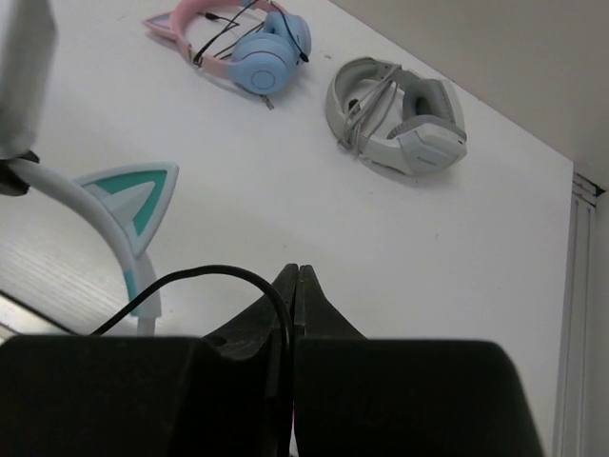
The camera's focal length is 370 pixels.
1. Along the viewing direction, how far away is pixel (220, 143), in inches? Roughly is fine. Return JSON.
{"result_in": 19}
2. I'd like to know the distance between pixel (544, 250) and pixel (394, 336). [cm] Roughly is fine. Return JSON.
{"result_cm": 34}
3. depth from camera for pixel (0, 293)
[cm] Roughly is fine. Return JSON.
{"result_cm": 35}
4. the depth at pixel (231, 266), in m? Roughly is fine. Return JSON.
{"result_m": 0.43}
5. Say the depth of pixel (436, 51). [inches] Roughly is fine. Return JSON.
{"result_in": 28}
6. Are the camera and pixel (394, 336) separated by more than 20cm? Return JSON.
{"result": true}
